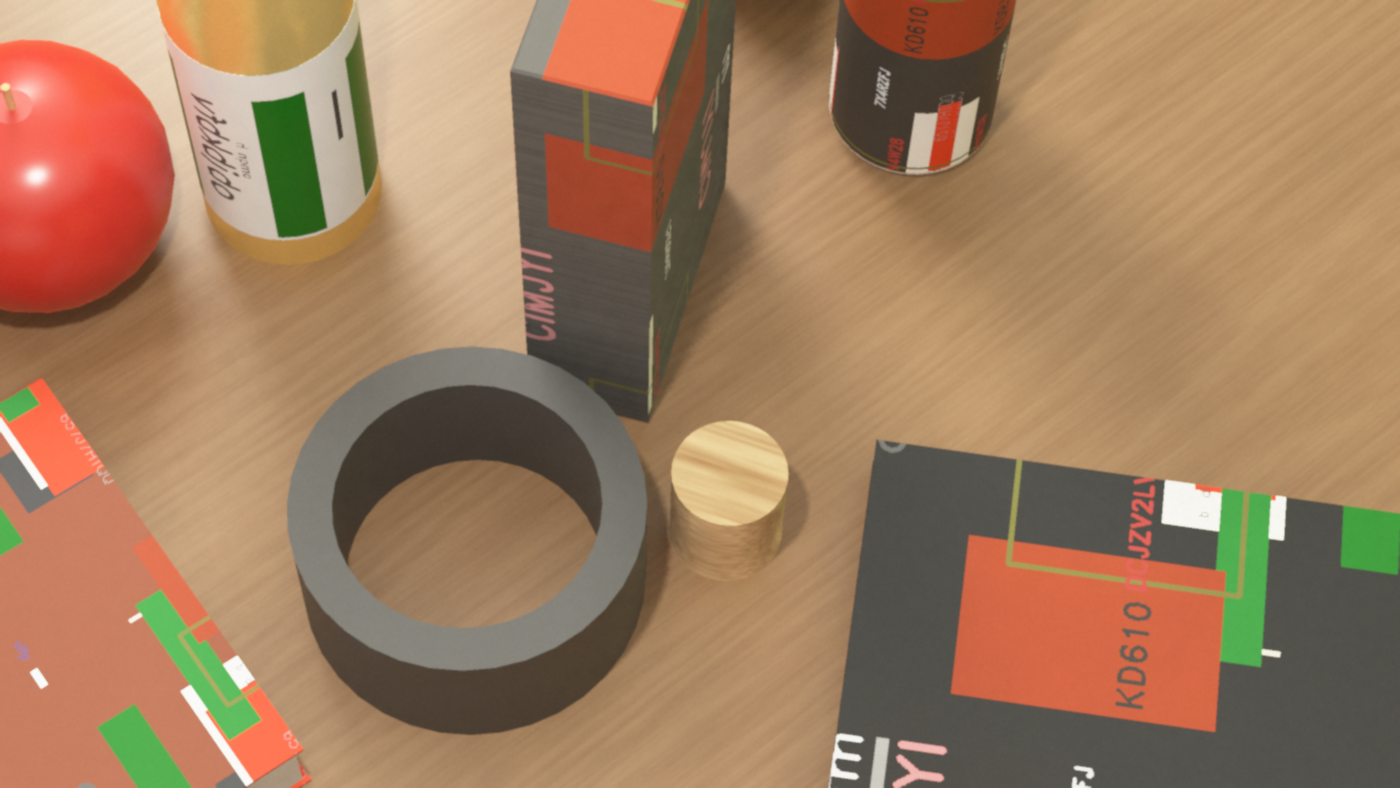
As far as I can tell, the cylinder @ (727,500) is 838 mm from the camera.
The nearer to the camera, of pixel (643,40) and pixel (1300,531), is pixel (643,40).
The box @ (618,180) has a depth from the camera of 774 mm.
Measured from the camera, pixel (584,274) is 822 mm away.
The depth of pixel (224,35) is 807 mm.
Taking depth into account, the cylinder @ (727,500) and the box @ (618,180) are 112 mm apart.
